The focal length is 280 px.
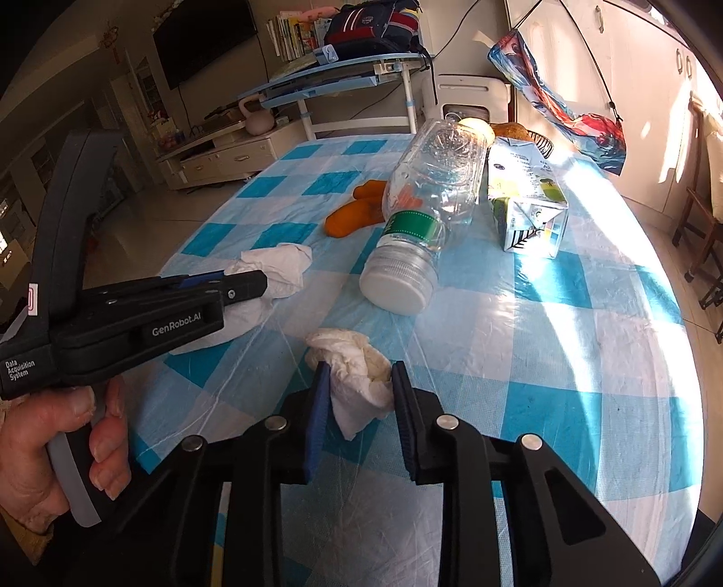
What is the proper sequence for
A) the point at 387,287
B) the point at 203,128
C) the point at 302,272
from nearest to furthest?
the point at 387,287, the point at 302,272, the point at 203,128

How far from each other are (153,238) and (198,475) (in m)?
2.115

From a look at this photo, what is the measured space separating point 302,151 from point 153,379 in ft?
1.269

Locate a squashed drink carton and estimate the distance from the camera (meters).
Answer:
[527, 199], 0.139 meters

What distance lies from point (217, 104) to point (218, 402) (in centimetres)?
234.6

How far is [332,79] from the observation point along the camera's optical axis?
83.5 centimetres

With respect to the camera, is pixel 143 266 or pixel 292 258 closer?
pixel 292 258

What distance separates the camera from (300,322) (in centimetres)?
16.8

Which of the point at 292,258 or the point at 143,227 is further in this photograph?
the point at 143,227

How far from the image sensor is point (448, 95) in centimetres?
82.5

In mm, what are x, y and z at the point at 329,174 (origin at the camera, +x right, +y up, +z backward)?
(-40, 157, -312)

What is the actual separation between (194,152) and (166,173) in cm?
55.1

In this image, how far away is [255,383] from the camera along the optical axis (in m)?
0.144

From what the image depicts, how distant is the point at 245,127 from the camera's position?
1.276 m

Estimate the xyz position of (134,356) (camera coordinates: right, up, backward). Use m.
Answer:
(-0.084, -0.020, -0.075)

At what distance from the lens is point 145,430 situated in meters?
0.128

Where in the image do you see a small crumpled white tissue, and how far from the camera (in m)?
(350, 357), 0.116 m

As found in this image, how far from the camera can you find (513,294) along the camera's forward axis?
0.149 meters

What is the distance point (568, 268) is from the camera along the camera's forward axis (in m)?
0.150
